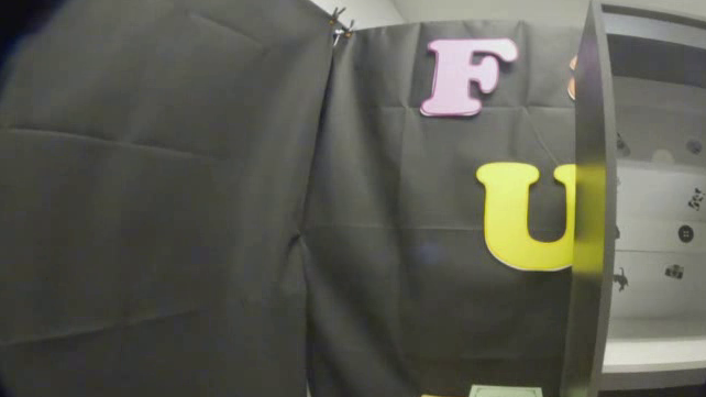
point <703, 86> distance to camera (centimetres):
47.5
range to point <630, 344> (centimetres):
38.7
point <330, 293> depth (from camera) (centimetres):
101.9
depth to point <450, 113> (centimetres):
102.9
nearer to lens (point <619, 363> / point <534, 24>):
point <619, 363>
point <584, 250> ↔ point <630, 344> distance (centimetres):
21.7
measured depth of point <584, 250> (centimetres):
51.8
